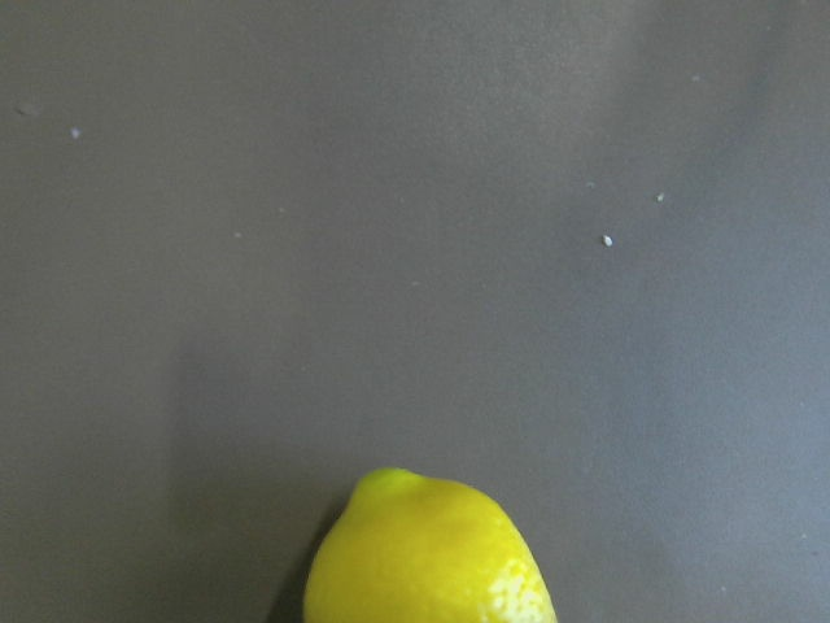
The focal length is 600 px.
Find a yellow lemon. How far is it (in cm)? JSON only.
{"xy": [419, 550], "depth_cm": 13.4}
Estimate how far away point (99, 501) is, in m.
0.175
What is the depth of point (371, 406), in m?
0.185
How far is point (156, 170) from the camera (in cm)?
17.9
